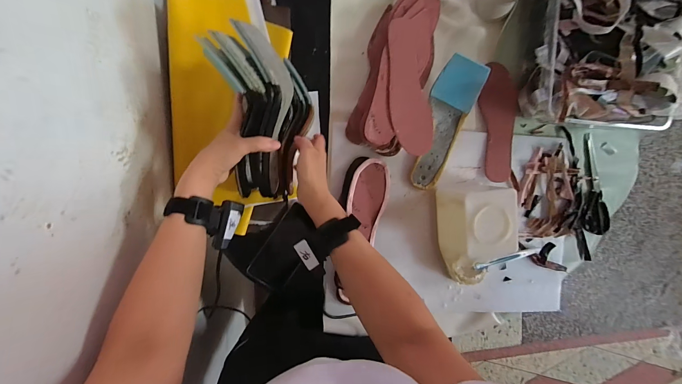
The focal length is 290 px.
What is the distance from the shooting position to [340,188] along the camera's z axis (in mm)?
556

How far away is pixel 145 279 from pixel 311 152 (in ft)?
0.807

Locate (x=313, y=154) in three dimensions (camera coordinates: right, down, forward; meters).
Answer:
(-0.039, -0.053, 0.416)

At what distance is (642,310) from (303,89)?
82.57 inches

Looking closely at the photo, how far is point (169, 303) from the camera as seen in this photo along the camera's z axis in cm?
31.8

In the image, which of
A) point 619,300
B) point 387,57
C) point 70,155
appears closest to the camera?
point 70,155

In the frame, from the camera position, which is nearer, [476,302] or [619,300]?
[476,302]

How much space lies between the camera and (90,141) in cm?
31.9

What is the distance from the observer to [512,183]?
599 millimetres

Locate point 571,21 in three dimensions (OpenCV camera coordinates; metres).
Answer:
(0.425, -0.313, 0.540)

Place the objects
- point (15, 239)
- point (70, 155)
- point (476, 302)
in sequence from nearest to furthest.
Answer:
point (15, 239) → point (70, 155) → point (476, 302)

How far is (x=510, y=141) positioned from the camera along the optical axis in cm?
58.7

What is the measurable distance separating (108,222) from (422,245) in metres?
0.510

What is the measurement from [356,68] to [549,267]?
0.586 m

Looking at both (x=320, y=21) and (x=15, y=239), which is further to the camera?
(x=320, y=21)

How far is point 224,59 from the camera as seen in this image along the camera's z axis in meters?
0.353

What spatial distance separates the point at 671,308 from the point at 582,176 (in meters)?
1.692

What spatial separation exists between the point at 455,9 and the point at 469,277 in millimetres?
506

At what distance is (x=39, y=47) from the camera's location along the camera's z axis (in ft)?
0.859

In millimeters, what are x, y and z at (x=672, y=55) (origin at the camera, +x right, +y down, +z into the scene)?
(579, -238, 513)

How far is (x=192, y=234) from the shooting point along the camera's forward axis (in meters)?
0.359

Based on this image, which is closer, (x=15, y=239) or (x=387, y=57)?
(x=15, y=239)

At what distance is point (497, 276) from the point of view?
2.043ft
